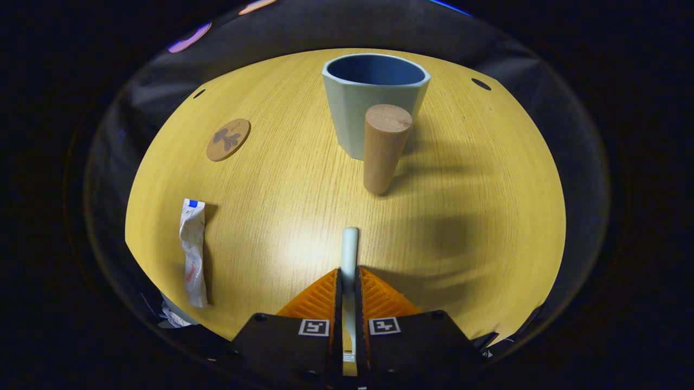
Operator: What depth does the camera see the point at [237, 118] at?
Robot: Around 22.1 cm.
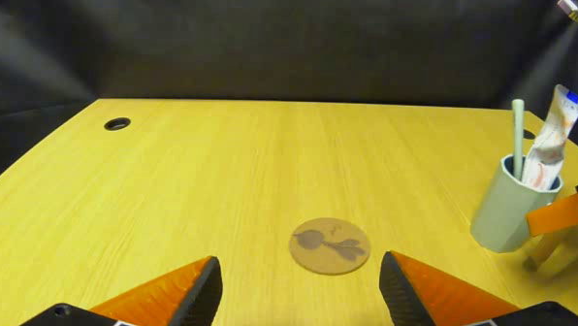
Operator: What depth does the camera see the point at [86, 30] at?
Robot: Around 45.8 cm.
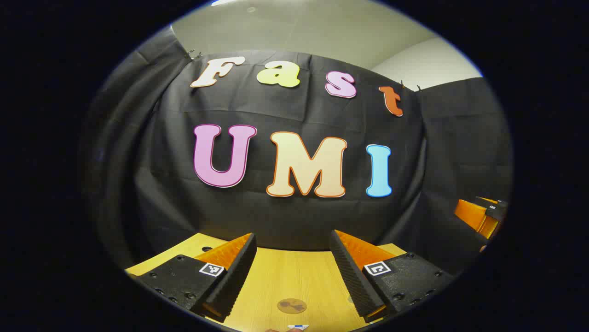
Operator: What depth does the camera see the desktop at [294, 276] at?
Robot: Around 38.9 cm.
